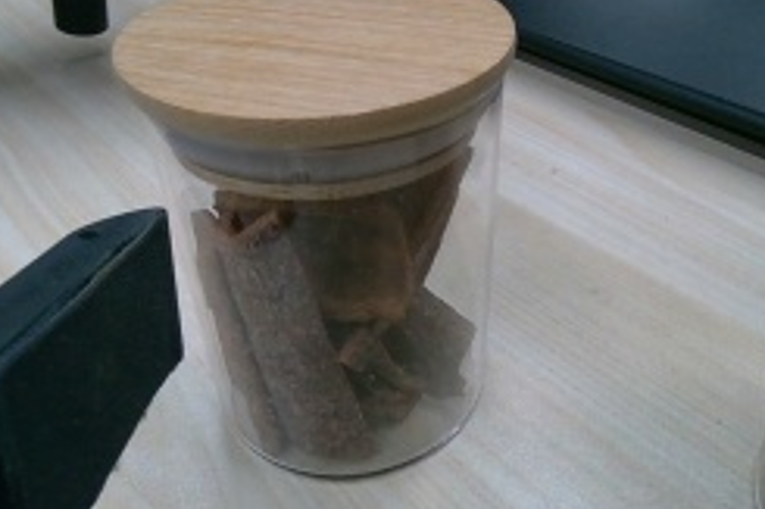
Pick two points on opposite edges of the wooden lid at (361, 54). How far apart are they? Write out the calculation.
True size ≈ 6.4 cm
Endpoints: (114, 65), (513, 48)
Size in pixels = √((513 − 114)² + (65 − 48)²) = 399 px
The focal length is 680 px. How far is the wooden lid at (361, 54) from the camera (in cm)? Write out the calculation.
Depth = focal length × true size ÷ size in pixels = 680 × 6.4 ÷ 399 = 10.9 cm
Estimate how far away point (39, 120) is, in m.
0.276
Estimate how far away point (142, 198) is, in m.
0.229
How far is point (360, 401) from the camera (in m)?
0.129
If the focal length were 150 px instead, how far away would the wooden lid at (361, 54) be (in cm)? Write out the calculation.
Depth = focal length × true size ÷ size in pixels = 150 × 6.4 ÷ 399 = 2.4 cm
